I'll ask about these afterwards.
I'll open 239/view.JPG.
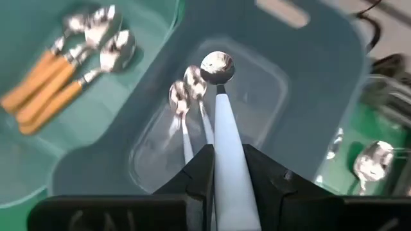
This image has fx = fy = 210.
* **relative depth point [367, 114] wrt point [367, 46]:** 11.2 centimetres
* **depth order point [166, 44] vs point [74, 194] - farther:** point [166, 44]
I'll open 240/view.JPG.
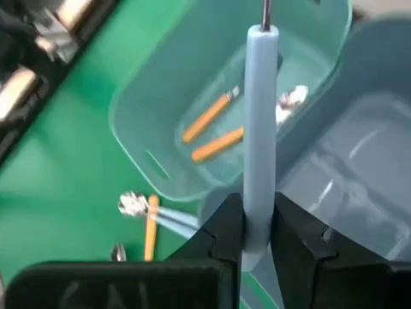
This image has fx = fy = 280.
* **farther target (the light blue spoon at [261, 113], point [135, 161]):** point [135, 161]
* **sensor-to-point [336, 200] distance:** 31.0 centimetres
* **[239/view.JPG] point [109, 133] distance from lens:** 20.8 centimetres
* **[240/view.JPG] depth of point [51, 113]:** 62.2 centimetres
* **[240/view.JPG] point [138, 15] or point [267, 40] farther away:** point [138, 15]
